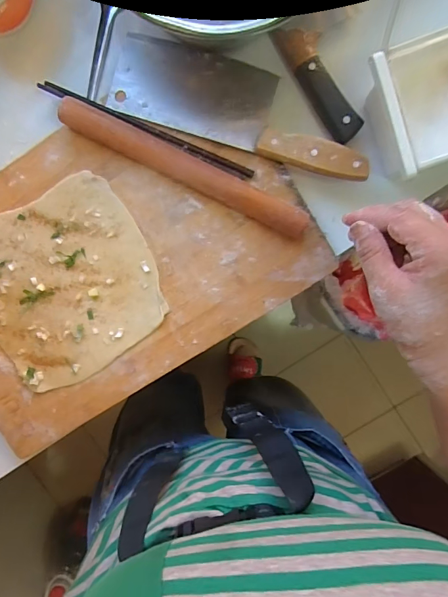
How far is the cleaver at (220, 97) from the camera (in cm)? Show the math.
Endpoints: (109, 82), (368, 162)
Real span ≈ 28.2 cm
Apparent span = √((368 - 109)² + (162 - 82)²) = 271 px
Focal length ≈ 390 px
Distance = focal length × real span / apparent span = 390 × 28.2 / 271 = 40.6 cm
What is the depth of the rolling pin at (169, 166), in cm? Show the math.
Endpoints: (57, 105), (308, 229)
Real span ≈ 29.6 cm
Apparent span = √((308 - 57)² + (229 - 105)²) = 280 px
Distance = focal length × real span / apparent span = 390 × 29.6 / 280 = 41.2 cm
